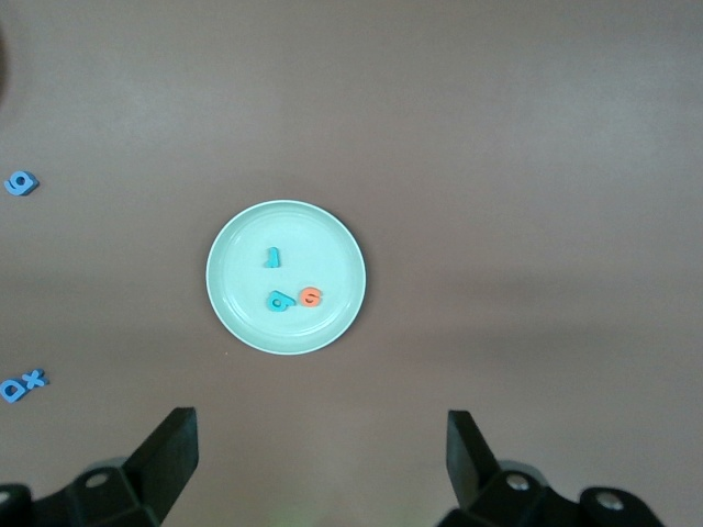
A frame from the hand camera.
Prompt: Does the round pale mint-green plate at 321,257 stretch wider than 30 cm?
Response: no

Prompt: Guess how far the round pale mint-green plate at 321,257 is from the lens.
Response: ~54.6 cm

